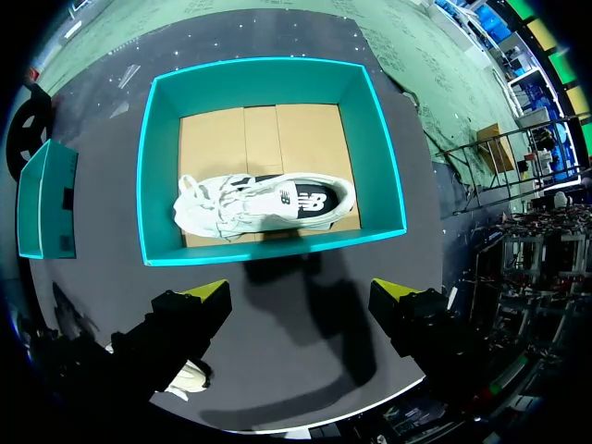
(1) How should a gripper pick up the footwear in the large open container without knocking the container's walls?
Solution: Reach in from above and grip gently.
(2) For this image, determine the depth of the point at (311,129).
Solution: around 0.382 metres
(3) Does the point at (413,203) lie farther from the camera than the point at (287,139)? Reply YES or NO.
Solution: YES
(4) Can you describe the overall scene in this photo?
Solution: A wide-angle view looks down on a dark tabletop holding teal containers and pale footwear, with dark gripper parts with yellow-green tips near the bottom. Around the table are a pale green floor and cluttered equipment on the right.
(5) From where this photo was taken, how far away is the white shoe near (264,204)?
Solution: around 0.262 metres
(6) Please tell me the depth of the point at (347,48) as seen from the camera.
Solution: around 1.343 metres
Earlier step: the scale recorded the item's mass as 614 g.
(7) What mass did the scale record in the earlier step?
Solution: The scale recorded a mass of 614 g.
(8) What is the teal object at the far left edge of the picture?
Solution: It is a small, open teal container.
